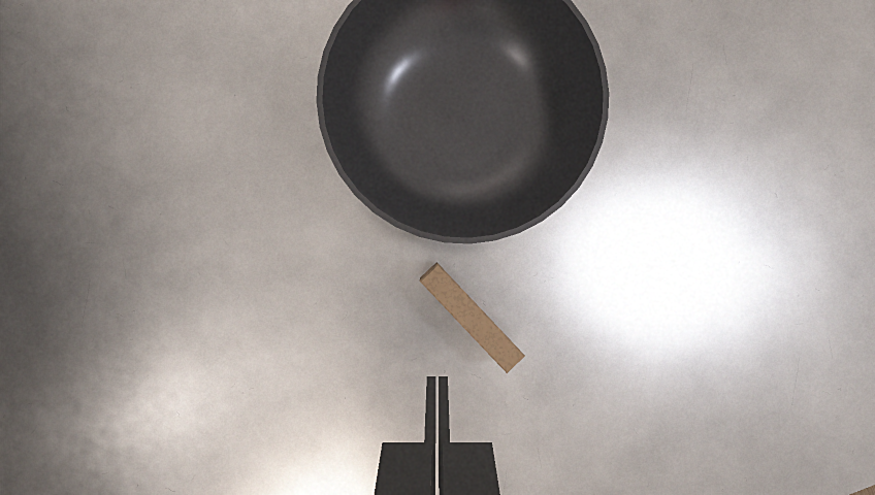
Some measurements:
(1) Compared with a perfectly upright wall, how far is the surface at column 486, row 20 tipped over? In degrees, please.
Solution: 48°
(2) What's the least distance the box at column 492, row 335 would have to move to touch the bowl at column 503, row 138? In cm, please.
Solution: 1.4 cm
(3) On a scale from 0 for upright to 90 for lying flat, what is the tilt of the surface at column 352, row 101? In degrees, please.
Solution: 39°
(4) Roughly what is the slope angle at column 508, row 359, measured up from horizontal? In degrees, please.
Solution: 0°
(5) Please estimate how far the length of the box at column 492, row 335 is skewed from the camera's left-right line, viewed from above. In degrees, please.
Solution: 47°
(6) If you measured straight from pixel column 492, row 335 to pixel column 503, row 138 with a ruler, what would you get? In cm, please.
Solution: 11.5 cm
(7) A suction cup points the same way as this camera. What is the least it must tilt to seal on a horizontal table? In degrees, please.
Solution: 2°
